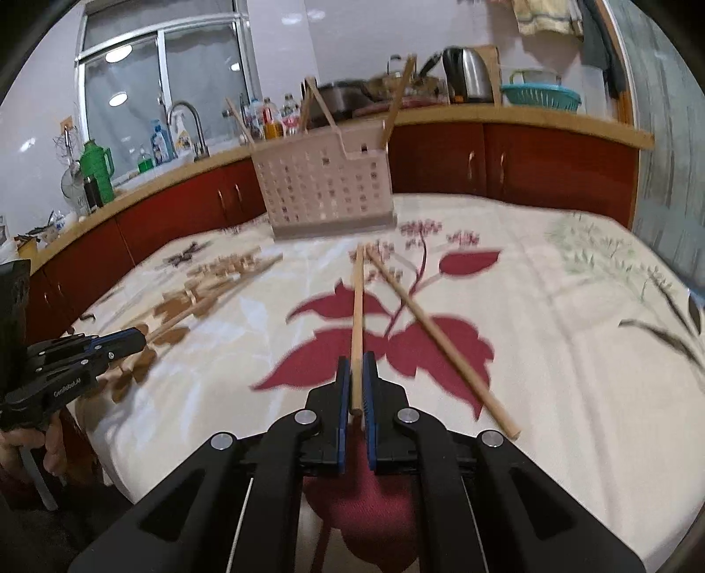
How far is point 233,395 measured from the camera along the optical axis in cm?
16.1

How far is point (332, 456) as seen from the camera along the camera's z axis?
0.06 metres

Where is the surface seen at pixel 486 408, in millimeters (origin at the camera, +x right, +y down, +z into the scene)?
(72, 60, 125)

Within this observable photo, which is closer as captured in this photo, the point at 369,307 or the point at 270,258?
the point at 369,307

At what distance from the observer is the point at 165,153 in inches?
38.39

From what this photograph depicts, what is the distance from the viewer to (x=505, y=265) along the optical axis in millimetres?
237

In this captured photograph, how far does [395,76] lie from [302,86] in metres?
0.63

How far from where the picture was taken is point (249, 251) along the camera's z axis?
38.3cm

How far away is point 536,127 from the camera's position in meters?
0.40

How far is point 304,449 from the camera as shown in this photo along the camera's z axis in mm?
67

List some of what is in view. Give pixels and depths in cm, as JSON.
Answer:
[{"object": "holder", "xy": [326, 190], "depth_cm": 32.9}, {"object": "red-cabinet counter", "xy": [529, 154], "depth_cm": 44.7}, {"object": "loose chopstick", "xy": [436, 340], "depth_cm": 17.2}]

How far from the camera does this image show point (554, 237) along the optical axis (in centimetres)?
27.1

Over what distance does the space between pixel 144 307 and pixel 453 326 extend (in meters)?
0.39

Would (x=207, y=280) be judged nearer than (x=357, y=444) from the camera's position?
No

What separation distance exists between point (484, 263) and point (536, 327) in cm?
9.9

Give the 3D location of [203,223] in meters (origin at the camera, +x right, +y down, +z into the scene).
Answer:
(-0.509, -0.249, 0.787)

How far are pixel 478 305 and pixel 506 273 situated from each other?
6.0 centimetres
